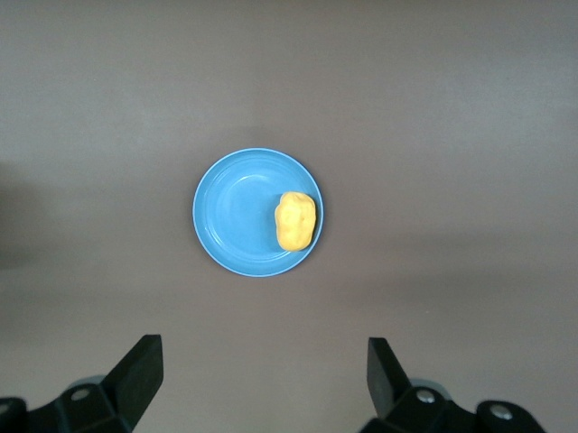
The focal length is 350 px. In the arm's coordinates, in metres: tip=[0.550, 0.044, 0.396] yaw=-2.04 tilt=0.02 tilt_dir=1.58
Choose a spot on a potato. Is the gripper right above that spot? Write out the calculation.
Potato: at (295, 221)
Where the gripper would land: (286, 228)
Error right in the image ≈ 0.013 m
Error up in the image ≈ 0.010 m
Image right, in the arm's axes = (cos(yaw), sin(yaw)) = (cos(-2.04), sin(-2.04)) = (-0.452, -0.892)
Image up, in the arm's axes = (-sin(yaw), cos(yaw)) = (0.892, -0.452)
Move = error right · image right + error up · image up = 0.013 · (-0.452, -0.892) + 0.010 · (0.892, -0.452) = (0.003, -0.016) m
Goal = tip + move = (0.550, 0.044) + (0.003, -0.016) = (0.553, 0.028) m
Length of the move = √(0.003² + (-0.016)²) = 0.016 m
Lined up (within 0.02 m)? 0.016 < 0.02, so yes
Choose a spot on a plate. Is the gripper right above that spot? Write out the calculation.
Plate: at (227, 216)
Where the gripper would land: (286, 228)
Error right in the image ≈ -0.095 m
Error up in the image ≈ 0.012 m
Image right, in the arm's axes = (cos(yaw), sin(yaw)) = (cos(-2.04), sin(-2.04)) = (-0.452, -0.892)
Image up, in the arm's axes = (-sin(yaw), cos(yaw)) = (0.892, -0.452)
Move = error right · image right + error up · image up = -0.095 · (-0.452, -0.892) + 0.012 · (0.892, -0.452) = (0.054, 0.079) m
Goal = tip + move = (0.550, 0.044) + (0.054, 0.079) = (0.604, 0.123) m
Length of the move = √(0.054² + 0.079²) = 0.096 m
Lined up (within 0.02 m)? 0.096 ≥ 0.02, so no
